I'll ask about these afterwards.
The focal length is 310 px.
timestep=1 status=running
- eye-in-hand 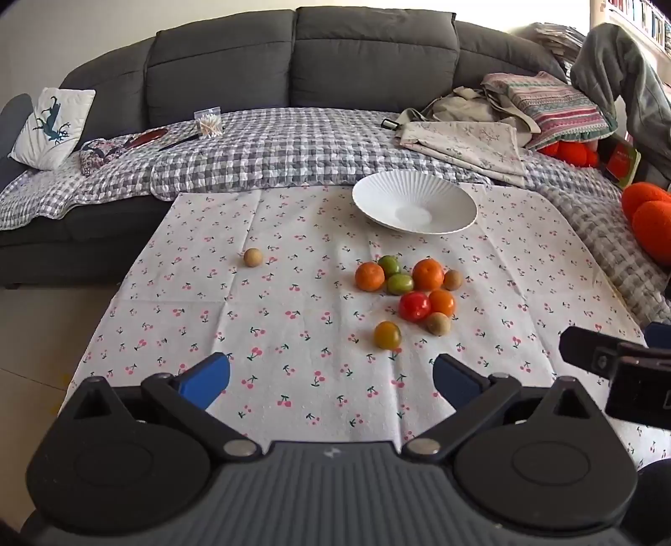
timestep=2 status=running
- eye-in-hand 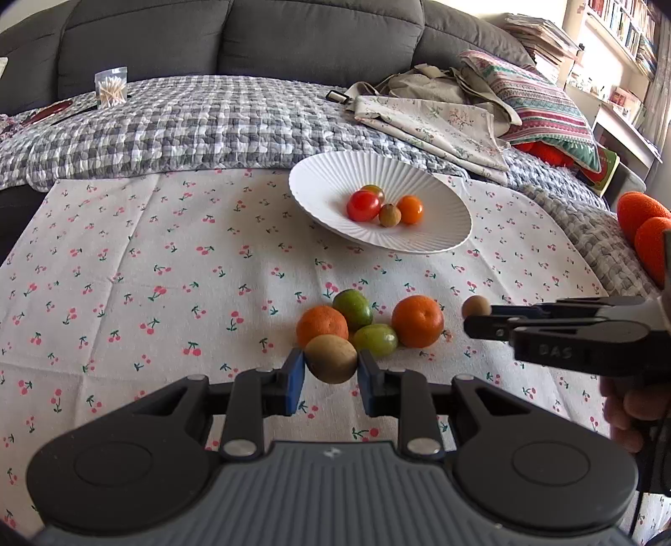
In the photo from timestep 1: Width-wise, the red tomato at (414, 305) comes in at 39 millimetres.
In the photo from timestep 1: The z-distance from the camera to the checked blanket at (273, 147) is 617 millimetres.
